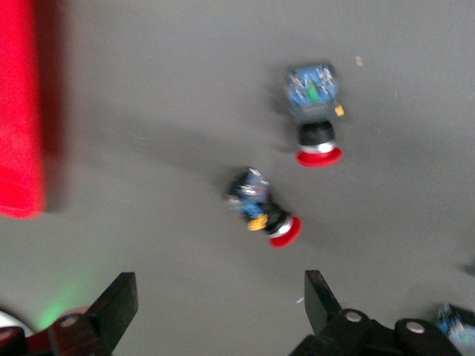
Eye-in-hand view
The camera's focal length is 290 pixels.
Input: Find any red buttons. Give the pixel, then the depth in centimetres.
Output: column 263, row 208, 27 centimetres
